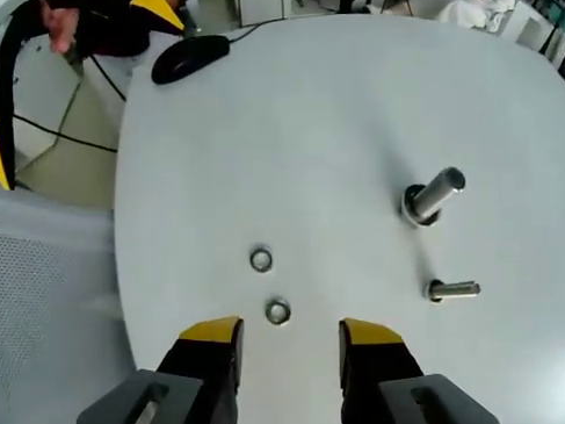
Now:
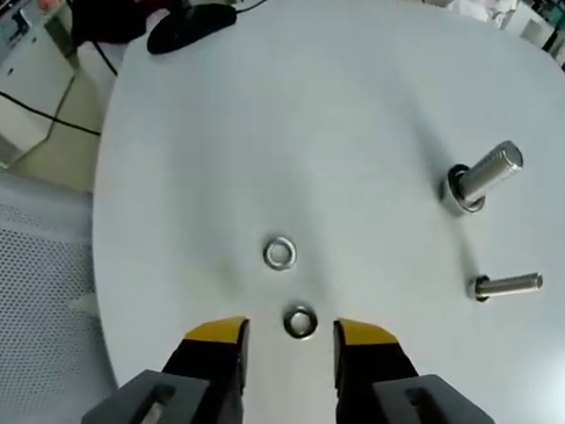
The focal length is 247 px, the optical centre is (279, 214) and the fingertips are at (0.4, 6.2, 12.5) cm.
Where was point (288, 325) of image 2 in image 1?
[269, 315]
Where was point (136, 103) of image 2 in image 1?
[145, 131]
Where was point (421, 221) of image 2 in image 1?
[380, 233]
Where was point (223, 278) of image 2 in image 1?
[220, 279]
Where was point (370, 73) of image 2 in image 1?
[346, 102]
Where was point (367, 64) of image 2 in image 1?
[344, 92]
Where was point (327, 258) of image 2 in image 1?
[299, 263]
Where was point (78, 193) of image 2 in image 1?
[100, 209]
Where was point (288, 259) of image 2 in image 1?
[269, 264]
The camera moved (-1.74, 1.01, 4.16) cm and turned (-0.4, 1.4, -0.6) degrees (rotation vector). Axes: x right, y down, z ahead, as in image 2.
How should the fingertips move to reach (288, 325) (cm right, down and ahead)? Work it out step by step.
Match in image 1: (269, 315)
Lens distortion: too large to triangulate
Estimated depth ≈ 12.6 cm
Right of the camera ≈ 0.5 cm
Down from the camera ≈ 6.1 cm
From the fingertips = (right, down, depth) − fingertips = (0.5, 6.1, 12.6) − (0.4, 6.2, 12.5) = (0.1, -0.1, 0.1) cm
Would closing now pinch that exact spot? yes
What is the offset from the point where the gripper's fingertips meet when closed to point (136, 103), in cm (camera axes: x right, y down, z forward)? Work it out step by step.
Match in image 1: (145, 131)
Lens distortion: too large to triangulate
Estimated depth ≈ 18.7 cm
Right of the camera ≈ -13.5 cm
Down from the camera ≈ -10.3 cm
From the fingertips = (right, down, depth) − fingertips = (-13.5, -10.3, 18.7) − (0.4, 6.2, 12.5) = (-13.9, -16.5, 6.2) cm
Would closing now pinch that exact spot? no
